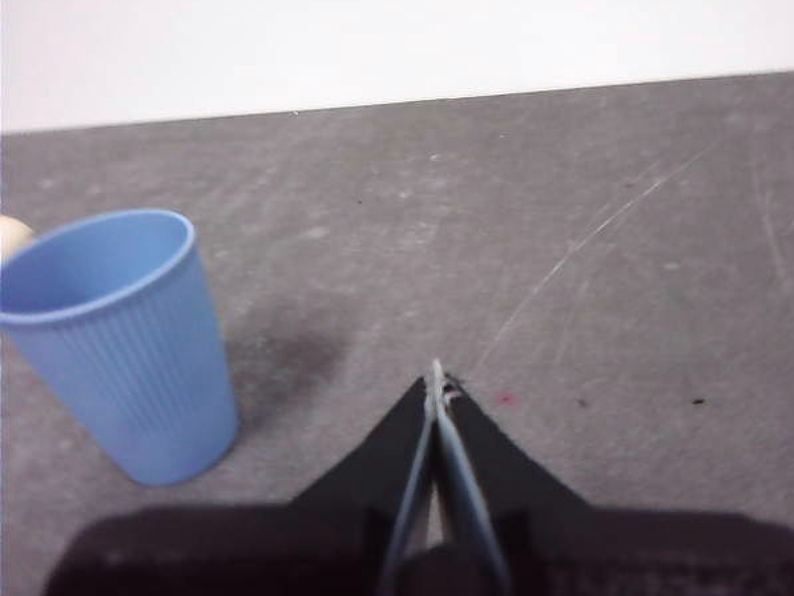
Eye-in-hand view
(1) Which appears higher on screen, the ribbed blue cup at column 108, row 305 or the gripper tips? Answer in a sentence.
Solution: In the picture, the ribbed blue cup at column 108, row 305 appears higher than the gripper tips.
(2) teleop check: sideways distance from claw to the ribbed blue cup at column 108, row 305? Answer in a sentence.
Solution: The lateral offset of the ribbed blue cup at column 108, row 305 from the gripper fingertips is 11.7 cm left.
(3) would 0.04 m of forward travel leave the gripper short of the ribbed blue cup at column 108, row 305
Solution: yes
